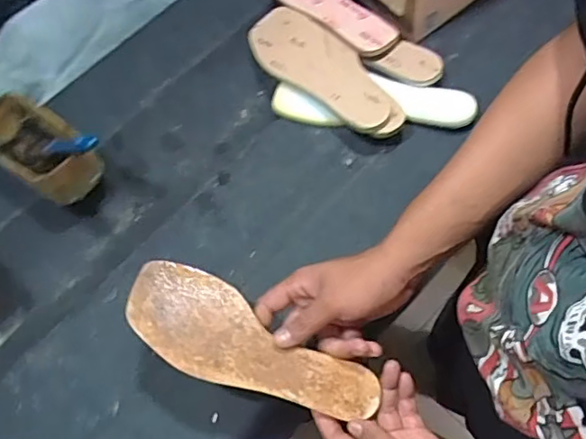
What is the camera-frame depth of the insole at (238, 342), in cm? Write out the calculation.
Opposite edges: (134, 281), (373, 417)
Physical size across the view ≈ 24.5 cm
Apparent size = √((373 - 134)² + (417 - 281)²) = 275 px
Focal length ≈ 550 px
Distance from the camera = focal length × physical size / apparent size = 550 × 24.5 / 275 = 49.0 cm
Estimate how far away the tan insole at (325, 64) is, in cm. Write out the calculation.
Opposite edges: (255, 24), (404, 122)
Physical size across the view ≈ 22.1 cm
Apparent size = √((404 - 255)² + (122 - 24)²) = 178 px
Distance from the camera = focal length × physical size / apparent size = 550 × 22.1 / 178 = 68.3 cm
